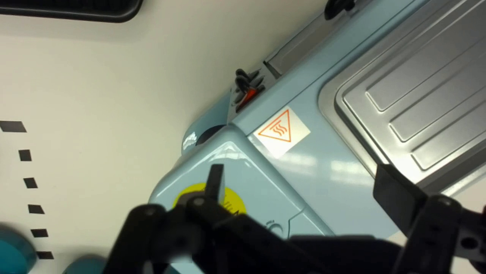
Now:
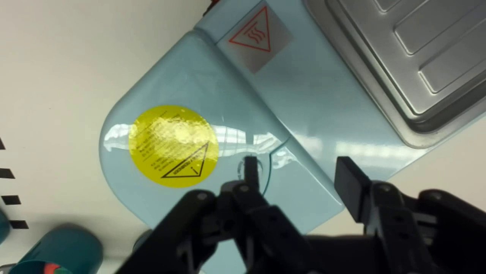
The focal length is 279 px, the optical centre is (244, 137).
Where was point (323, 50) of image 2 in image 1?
[333, 140]
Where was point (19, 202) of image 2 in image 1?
[46, 235]
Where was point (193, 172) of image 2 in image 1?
hidden
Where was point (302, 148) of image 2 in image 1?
[316, 214]
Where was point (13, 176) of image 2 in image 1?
[43, 212]
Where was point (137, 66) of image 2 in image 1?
[161, 117]
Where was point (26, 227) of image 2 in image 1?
[52, 257]
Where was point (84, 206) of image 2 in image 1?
[107, 238]
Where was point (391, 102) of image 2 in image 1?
hidden
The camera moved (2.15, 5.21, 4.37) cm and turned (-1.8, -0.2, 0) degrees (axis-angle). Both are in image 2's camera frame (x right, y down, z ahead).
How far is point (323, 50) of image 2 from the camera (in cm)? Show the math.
In image 1: (333, 140)
Lens distortion: small
Without the rotation = (333, 140) rotated by (1.8, 0.2, 0) degrees = (334, 131)
Parallax in y = 131 - 50 = 81 px
Pixels from centre = 131 - 137 = -6 px
Depth = (focal length · move down - pixels from centre · move ahead) / parallax = (279 · 5.21 - (-6) · 4.37) / 81 = (1453.59 - (-26.22)) / 81 = 1479.81 / 81 = 18.3 cm
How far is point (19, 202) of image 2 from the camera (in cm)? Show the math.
In image 1: (46, 235)
Lens distortion: small
Without the rotation = (46, 235) rotated by (1.8, 0.2, 0) degrees = (50, 225)
Parallax in x = 50 - 19 = 31 px
Pixels from centre = 50 - 244 = -194 px
Depth = (focal length · move right - pixels from centre · move ahead) / parallax = (279 · 2.15 - (-194) · 4.37) / 31 = (599.85 - (-847.78)) / 31 = 1447.63 / 31 = 46.7 cm
